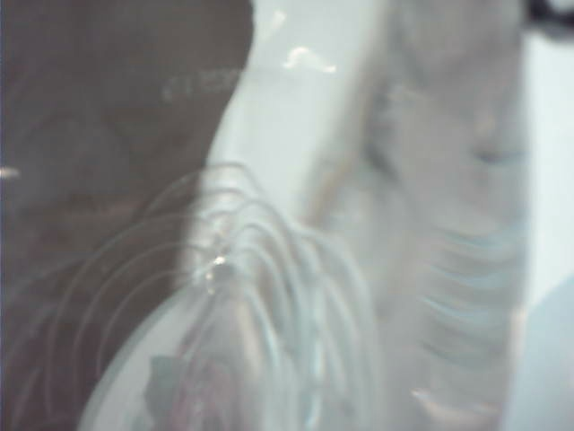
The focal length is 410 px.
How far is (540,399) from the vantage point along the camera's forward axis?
149mm

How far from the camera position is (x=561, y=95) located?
0.15 m

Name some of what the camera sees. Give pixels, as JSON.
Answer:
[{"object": "blurred clear bottle", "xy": [268, 296]}]

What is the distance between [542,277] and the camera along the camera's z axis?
0.15m

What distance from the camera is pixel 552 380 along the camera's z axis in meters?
0.14

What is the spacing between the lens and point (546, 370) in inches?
5.81

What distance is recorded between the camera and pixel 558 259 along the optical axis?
0.479 feet
